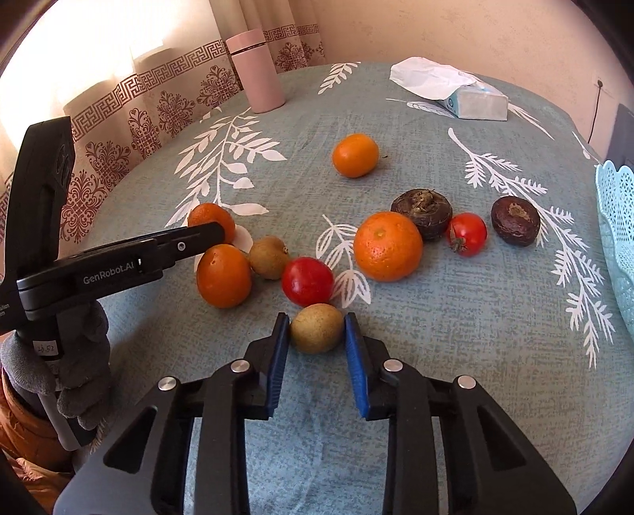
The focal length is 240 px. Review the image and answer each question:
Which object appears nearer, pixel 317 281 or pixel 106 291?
pixel 106 291

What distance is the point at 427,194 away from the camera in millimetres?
139

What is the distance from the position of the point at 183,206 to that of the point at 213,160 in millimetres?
92

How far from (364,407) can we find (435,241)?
0.12 metres

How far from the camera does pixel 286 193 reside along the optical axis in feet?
0.69

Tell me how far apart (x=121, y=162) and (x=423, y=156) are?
55.6cm

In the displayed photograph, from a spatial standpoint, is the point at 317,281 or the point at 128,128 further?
the point at 128,128

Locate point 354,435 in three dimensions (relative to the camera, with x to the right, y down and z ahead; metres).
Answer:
(0.019, 0.082, 0.091)

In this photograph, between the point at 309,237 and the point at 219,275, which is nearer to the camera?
the point at 219,275

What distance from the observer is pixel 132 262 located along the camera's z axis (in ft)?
0.30

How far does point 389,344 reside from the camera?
11.8 centimetres

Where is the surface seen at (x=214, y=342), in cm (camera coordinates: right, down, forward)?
(-6.1, 5.1, 13.4)

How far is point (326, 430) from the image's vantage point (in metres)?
0.10

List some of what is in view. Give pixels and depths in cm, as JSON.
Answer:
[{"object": "small tan-brown fruit", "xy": [316, 328], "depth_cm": 11.1}, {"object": "leaf-patterned worktop", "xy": [455, 336], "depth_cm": 11.0}]

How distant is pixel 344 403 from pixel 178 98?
26.87 inches

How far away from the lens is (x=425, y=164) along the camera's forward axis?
0.20 metres

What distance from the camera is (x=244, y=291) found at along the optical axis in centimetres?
14.1

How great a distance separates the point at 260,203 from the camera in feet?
0.69
